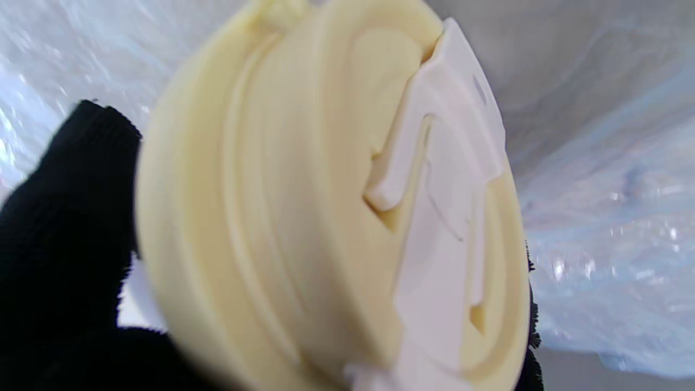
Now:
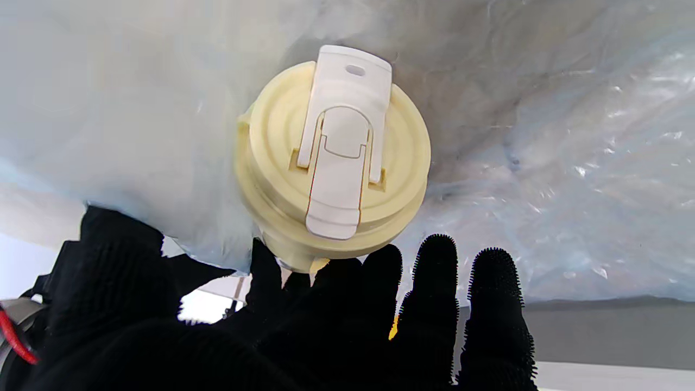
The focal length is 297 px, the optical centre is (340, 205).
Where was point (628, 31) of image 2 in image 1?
out of view
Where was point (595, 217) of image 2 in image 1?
out of view
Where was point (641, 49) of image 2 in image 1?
out of view
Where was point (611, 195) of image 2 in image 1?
out of view
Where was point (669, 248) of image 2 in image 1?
out of view
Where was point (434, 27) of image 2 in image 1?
out of view
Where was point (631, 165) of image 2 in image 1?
out of view
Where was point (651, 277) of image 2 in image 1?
out of view
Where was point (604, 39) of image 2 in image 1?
out of view
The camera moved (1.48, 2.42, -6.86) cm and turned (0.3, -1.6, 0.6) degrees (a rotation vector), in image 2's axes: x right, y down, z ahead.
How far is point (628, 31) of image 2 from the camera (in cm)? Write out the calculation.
In image 1: out of view, so can't triangulate
Depth: about 11.5 cm
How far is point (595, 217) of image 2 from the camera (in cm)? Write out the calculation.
In image 1: out of view, so can't triangulate
Depth: about 22.6 cm
